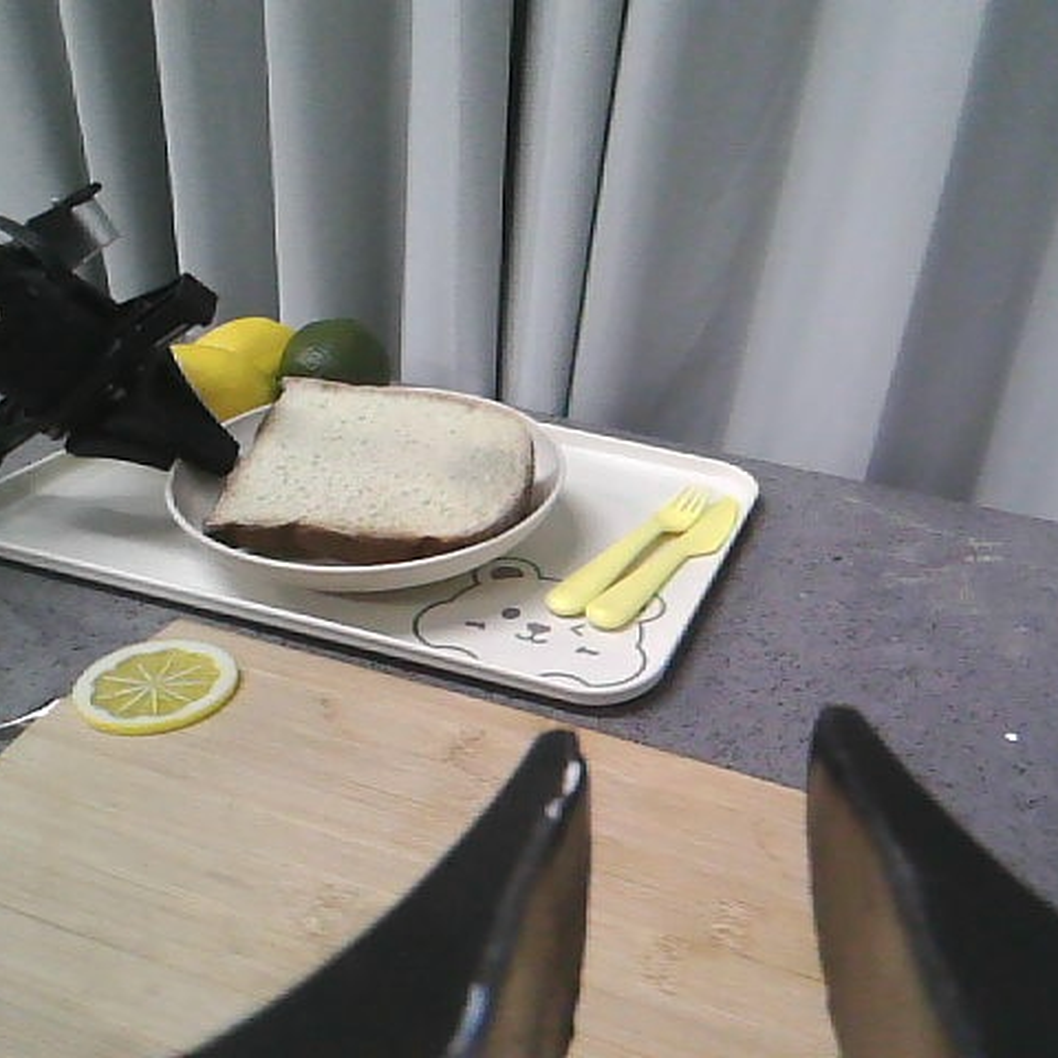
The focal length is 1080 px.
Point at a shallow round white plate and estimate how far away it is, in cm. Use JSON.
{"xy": [192, 490], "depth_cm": 54.9}
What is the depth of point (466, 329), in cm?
76.4
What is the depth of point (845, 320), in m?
0.719
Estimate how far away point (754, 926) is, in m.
0.360
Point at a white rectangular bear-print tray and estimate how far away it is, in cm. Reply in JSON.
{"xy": [89, 519], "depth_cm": 57.4}
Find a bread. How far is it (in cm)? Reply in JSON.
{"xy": [364, 474], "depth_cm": 54.3}
